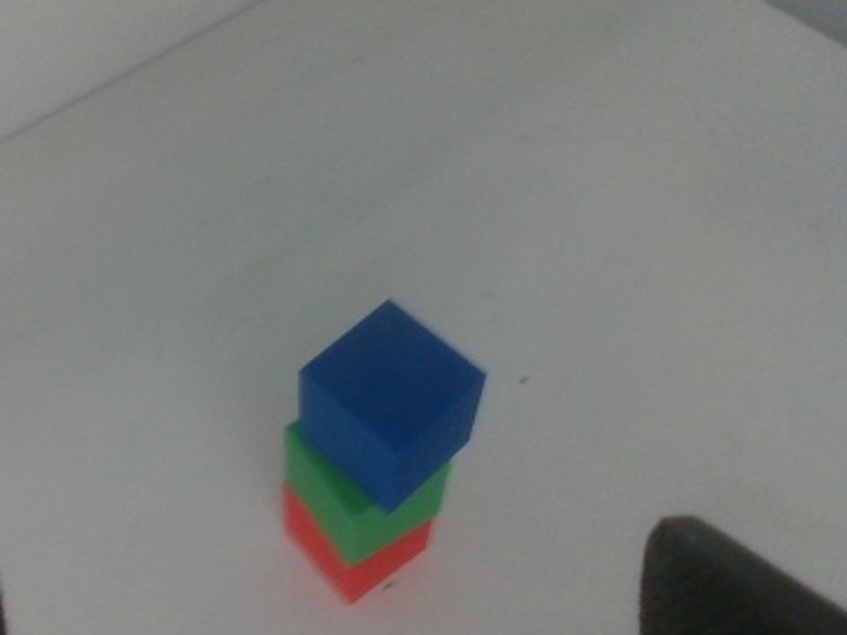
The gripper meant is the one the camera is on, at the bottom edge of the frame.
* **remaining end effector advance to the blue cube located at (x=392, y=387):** 25cm
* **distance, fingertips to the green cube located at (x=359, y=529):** 30cm
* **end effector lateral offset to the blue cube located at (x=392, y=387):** 3cm to the right
